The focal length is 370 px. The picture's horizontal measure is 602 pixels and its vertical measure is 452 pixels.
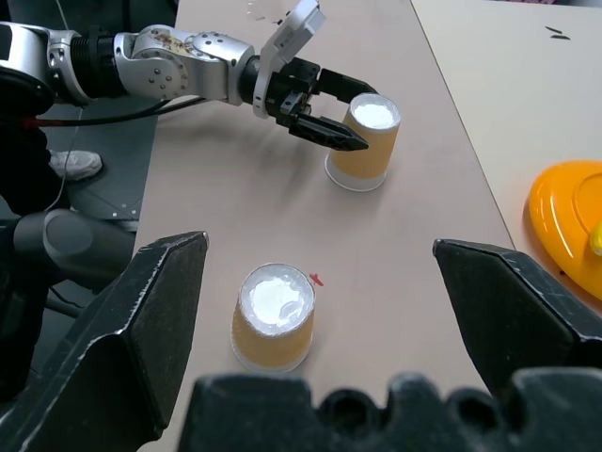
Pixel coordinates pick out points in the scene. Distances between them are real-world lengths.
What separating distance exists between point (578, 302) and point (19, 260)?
0.531m

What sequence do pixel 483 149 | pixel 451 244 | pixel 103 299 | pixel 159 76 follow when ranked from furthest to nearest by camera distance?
pixel 483 149
pixel 159 76
pixel 451 244
pixel 103 299

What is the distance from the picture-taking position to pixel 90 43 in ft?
1.138

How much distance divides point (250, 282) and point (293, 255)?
107 mm

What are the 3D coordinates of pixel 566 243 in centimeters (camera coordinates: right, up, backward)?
(26.3, -1.9, -35.9)

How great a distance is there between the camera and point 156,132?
0.416 m

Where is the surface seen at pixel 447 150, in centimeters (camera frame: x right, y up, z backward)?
(18.9, 9.3, -46.7)

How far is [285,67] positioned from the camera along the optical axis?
0.354 metres

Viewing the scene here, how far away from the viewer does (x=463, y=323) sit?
0.090m

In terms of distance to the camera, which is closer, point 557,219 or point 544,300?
point 544,300

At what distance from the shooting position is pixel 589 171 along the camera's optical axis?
41.3cm

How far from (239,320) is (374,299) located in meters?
0.142

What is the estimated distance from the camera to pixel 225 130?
1.427 ft

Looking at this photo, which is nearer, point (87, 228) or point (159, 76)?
point (159, 76)

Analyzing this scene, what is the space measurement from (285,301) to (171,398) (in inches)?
7.33

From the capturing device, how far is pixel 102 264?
0.481 meters

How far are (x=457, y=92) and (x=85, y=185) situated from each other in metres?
1.178

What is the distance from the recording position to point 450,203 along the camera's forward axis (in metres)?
0.419

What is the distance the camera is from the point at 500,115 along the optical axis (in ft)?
1.699

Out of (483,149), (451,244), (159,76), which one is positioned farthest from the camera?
(483,149)

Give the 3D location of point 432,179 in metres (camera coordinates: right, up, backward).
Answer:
(0.159, 0.053, -0.436)

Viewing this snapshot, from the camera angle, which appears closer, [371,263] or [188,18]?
[371,263]

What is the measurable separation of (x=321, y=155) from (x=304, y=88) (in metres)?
0.096
